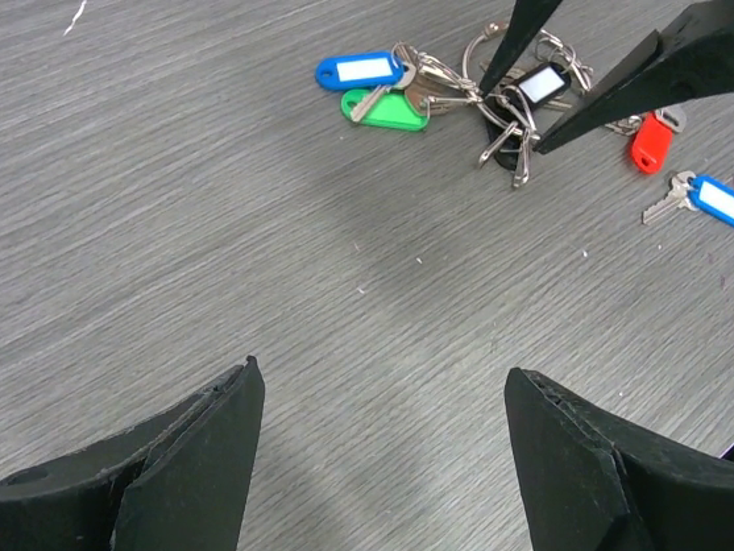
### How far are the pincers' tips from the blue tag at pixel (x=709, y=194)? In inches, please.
10.5

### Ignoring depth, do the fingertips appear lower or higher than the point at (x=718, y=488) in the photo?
higher

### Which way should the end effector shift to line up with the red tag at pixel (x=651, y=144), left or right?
right

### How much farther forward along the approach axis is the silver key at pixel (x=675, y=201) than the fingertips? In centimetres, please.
16.6

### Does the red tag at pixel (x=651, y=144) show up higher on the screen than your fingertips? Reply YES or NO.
YES

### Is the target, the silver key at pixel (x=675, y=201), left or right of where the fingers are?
right

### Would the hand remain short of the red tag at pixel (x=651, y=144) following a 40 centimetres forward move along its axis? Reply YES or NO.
NO

